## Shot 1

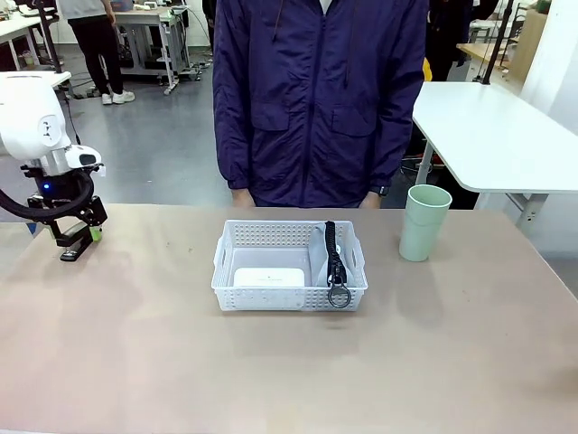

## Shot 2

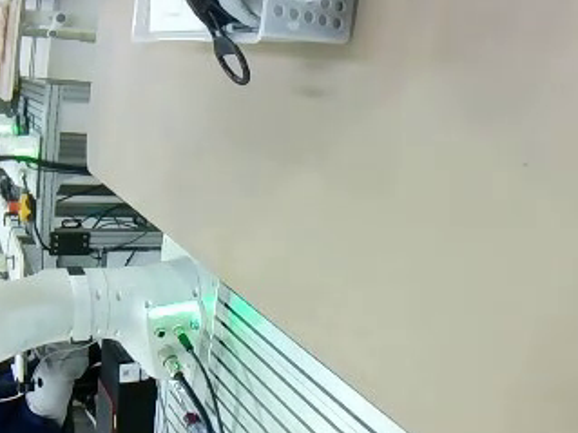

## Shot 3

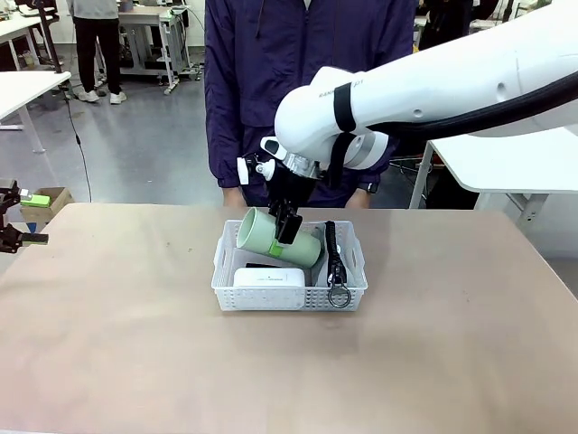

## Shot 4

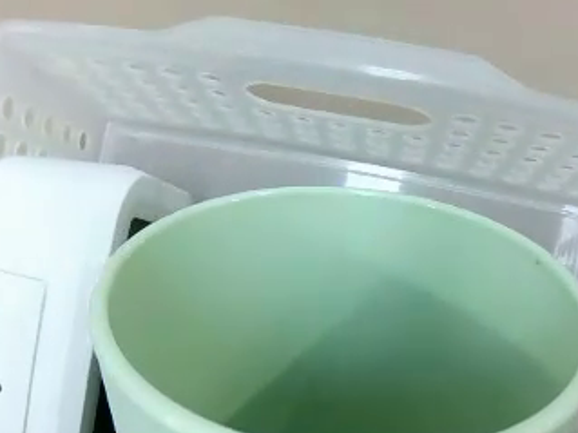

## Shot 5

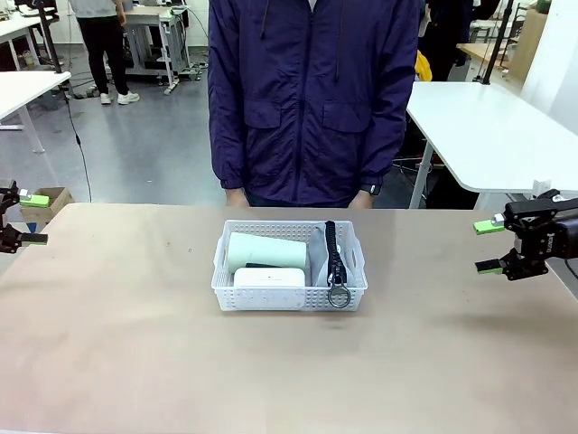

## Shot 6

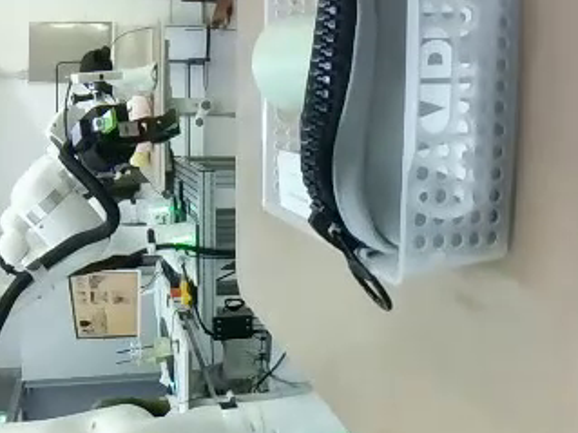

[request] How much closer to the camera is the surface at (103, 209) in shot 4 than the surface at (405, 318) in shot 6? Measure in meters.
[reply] 0.301 m
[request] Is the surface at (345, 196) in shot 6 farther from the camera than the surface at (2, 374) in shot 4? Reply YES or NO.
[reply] YES
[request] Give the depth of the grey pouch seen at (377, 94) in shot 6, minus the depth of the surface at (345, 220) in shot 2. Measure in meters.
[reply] -0.113 m
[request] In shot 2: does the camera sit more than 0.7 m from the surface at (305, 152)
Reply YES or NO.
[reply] NO
